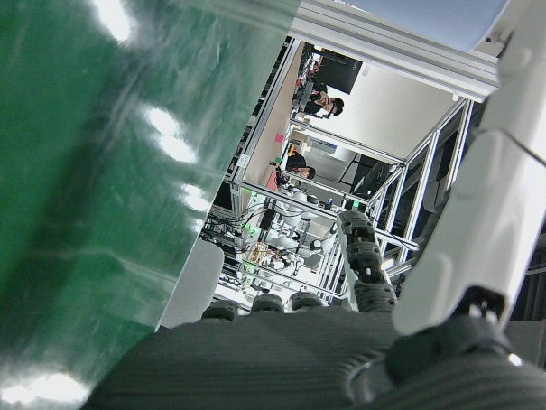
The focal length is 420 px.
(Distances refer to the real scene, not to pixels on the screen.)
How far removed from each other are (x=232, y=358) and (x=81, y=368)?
0.084 meters

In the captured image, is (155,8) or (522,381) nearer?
(522,381)

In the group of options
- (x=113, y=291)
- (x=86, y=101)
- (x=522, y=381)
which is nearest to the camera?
(x=522, y=381)

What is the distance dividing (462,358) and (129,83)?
0.298 ft

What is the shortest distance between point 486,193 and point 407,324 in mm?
27

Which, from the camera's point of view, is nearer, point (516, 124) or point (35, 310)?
point (516, 124)

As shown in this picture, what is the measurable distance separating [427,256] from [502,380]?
23 mm

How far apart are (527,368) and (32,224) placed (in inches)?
3.65

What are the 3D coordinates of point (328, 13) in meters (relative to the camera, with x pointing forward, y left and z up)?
(0.581, -0.077, 0.267)

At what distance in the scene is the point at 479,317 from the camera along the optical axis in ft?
0.227

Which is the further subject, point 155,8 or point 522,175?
point 155,8

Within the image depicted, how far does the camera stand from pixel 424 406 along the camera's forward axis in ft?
0.209

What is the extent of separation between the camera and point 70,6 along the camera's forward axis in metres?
0.072

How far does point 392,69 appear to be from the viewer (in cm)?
58.5

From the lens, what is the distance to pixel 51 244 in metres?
0.093

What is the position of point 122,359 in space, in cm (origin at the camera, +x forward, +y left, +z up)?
(8.9, 3.2, -3.3)

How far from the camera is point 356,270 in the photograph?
194 mm

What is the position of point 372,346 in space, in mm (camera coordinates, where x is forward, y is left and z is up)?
(86, -20, -29)

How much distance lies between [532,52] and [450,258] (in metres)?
0.042

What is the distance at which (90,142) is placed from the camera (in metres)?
0.094

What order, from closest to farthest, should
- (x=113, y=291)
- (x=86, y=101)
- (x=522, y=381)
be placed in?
(x=522, y=381)
(x=86, y=101)
(x=113, y=291)

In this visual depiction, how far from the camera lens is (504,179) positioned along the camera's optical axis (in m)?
0.072

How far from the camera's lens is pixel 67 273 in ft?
0.348
